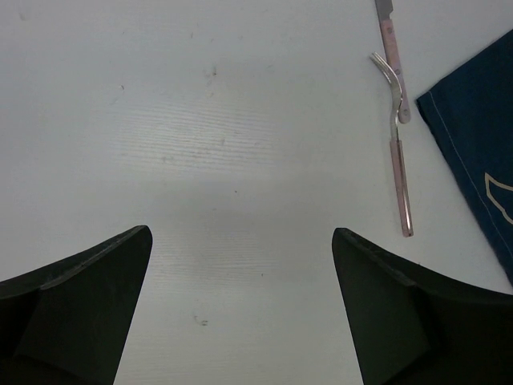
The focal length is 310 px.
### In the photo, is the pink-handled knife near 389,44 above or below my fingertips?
The pink-handled knife near 389,44 appears above the fingertips in the photo.

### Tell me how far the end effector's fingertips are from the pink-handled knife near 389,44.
Distance from the claw tips to the pink-handled knife near 389,44 is estimated at 0.313 m.

